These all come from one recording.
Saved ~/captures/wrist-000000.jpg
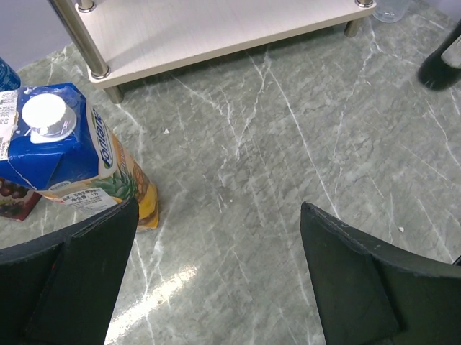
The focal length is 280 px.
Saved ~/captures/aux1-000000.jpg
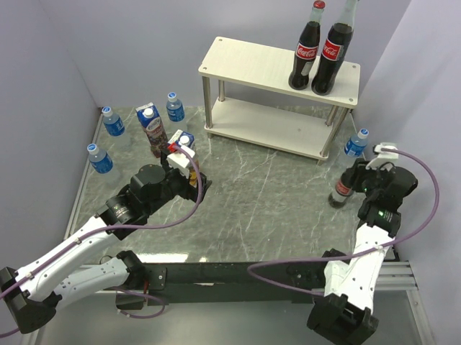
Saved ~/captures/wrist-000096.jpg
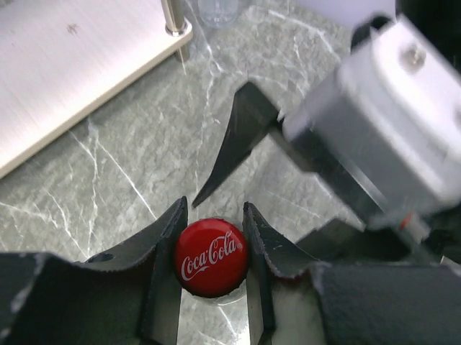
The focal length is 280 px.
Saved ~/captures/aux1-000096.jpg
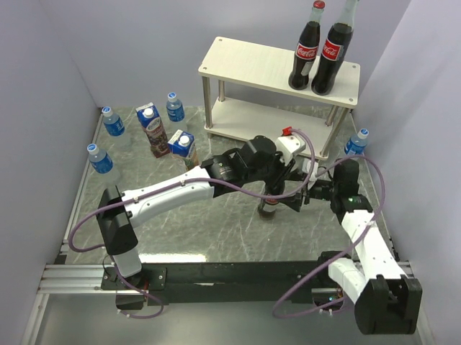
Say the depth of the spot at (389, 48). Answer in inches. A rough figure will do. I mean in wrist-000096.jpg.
3
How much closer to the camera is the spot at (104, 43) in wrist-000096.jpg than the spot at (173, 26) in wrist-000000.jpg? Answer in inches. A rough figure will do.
4
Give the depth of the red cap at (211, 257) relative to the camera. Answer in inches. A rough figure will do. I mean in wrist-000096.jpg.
4
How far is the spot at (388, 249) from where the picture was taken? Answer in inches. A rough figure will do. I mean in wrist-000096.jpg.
5
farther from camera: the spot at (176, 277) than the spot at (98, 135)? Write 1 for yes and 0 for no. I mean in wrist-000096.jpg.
0
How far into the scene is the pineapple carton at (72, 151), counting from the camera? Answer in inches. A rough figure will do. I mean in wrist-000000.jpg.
8
